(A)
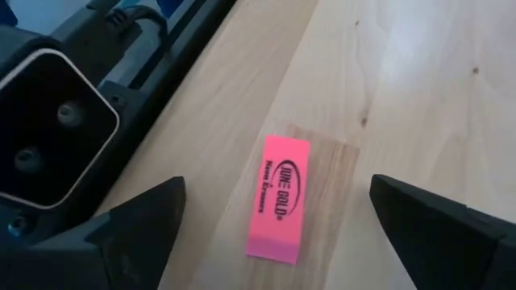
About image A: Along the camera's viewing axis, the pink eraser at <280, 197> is 4.1 inches out.
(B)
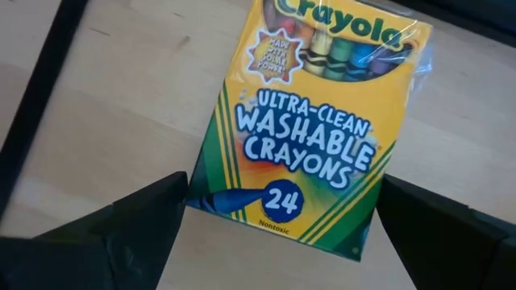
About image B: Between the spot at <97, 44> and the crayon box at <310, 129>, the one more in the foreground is the crayon box at <310, 129>.
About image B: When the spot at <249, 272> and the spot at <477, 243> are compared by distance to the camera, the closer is the spot at <477, 243>.
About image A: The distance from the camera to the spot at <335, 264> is 4.0 inches.
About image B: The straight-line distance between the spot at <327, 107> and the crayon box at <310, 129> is 0.4 inches.
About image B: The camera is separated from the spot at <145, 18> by 5.2 inches.
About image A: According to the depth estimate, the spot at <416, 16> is 6.4 inches from the camera.
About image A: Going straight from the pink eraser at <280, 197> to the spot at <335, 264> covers 1.3 inches.
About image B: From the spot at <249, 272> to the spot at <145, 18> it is 5.4 inches.
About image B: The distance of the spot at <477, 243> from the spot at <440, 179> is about 3.1 inches.
